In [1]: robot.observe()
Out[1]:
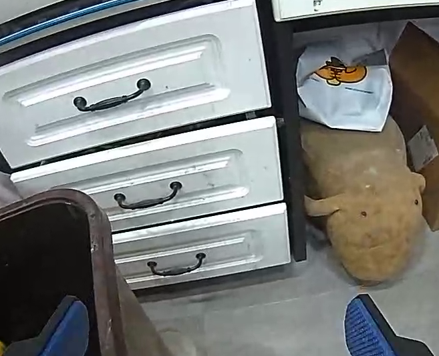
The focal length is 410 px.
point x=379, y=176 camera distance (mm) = 729
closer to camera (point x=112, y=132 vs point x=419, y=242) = point x=112, y=132
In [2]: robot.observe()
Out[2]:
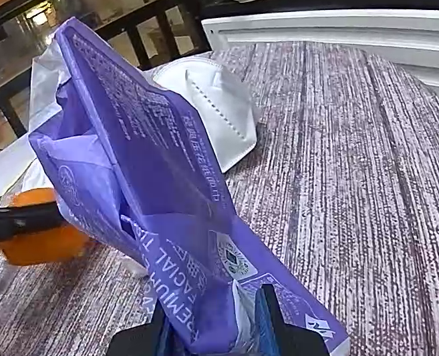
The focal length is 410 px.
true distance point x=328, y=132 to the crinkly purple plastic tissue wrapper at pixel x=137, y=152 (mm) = 259
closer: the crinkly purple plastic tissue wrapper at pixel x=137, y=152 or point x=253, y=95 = crinkly purple plastic tissue wrapper at pixel x=137, y=152
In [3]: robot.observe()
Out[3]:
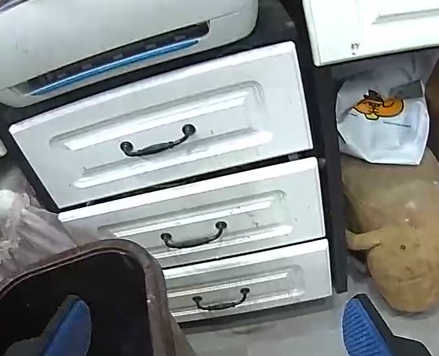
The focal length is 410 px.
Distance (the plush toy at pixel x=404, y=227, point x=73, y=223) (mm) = 596
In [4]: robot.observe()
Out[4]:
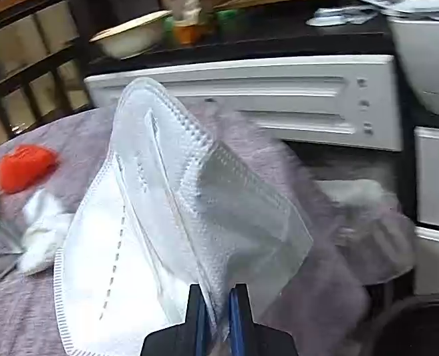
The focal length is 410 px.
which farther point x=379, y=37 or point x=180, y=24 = point x=180, y=24
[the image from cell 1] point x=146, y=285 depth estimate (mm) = 830
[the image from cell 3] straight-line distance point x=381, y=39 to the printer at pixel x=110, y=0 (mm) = 343
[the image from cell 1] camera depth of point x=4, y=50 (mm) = 485
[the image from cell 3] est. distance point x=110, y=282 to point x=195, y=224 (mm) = 270
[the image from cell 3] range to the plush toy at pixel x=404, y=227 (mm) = 707
